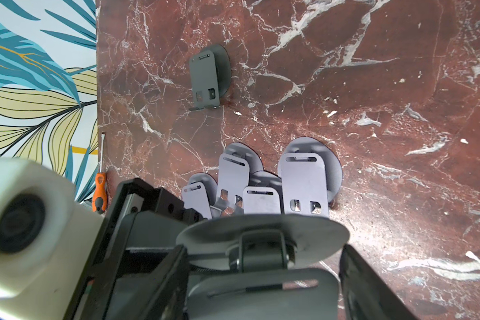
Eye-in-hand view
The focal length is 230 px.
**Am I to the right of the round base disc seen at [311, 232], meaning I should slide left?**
no

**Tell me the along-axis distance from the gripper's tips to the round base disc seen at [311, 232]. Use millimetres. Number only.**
6

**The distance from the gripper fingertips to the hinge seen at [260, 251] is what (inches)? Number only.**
0.3

